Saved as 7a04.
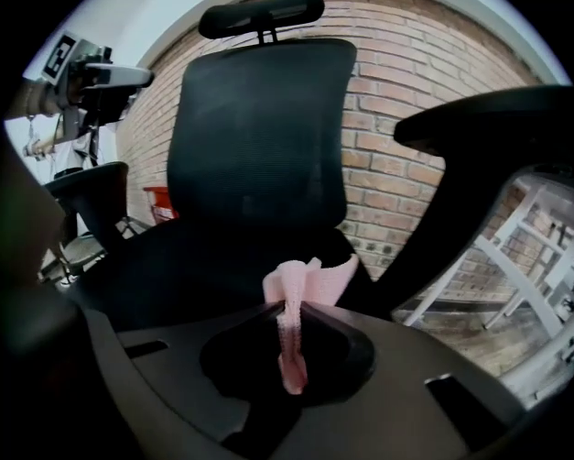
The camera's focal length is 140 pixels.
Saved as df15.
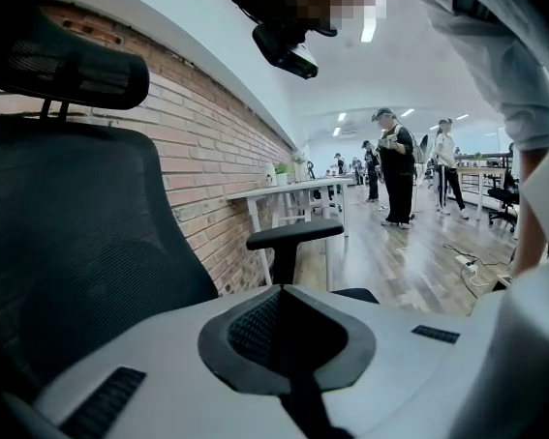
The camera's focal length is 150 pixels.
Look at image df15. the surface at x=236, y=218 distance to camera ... 34 in
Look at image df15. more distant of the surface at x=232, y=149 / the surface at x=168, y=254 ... the surface at x=232, y=149
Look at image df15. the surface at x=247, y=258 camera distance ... 36 in
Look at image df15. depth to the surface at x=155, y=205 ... 12 in
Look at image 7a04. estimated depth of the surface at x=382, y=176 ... 15 in
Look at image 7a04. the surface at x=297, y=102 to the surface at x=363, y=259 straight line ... 23 in
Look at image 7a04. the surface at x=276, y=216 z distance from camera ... 13 in
